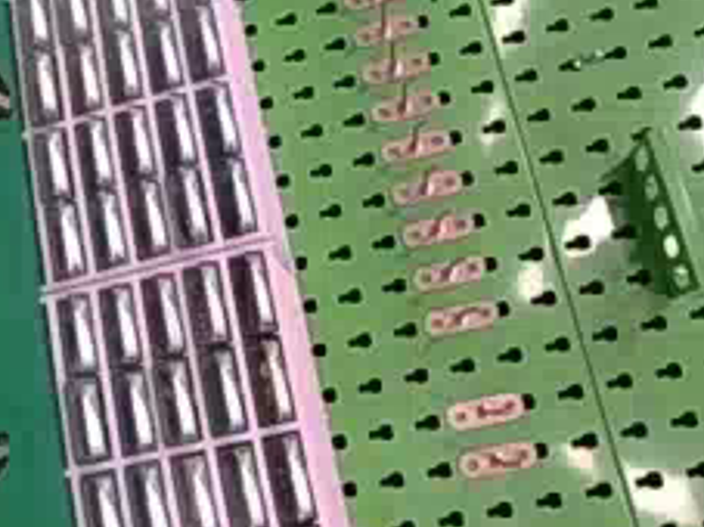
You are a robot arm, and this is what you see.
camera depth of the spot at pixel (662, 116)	75.4 centimetres
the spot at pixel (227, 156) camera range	62.2 centimetres
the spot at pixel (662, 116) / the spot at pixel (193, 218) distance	51.6 centimetres
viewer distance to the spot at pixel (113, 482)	56.4 centimetres
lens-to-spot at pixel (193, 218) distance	60.4 centimetres
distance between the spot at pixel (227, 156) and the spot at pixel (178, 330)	16.8 centimetres
